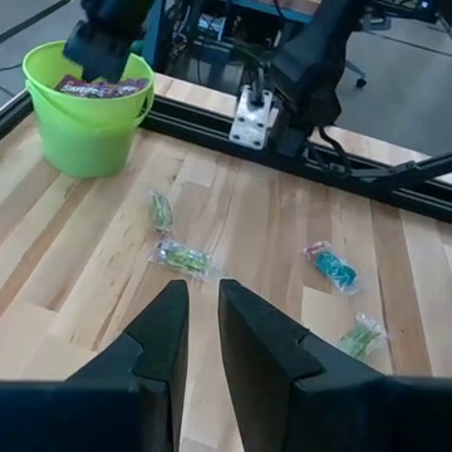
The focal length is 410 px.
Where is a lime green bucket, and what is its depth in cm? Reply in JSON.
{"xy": [87, 126], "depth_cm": 43.8}
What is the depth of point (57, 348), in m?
0.34
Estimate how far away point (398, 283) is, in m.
0.47
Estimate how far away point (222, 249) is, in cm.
45.9
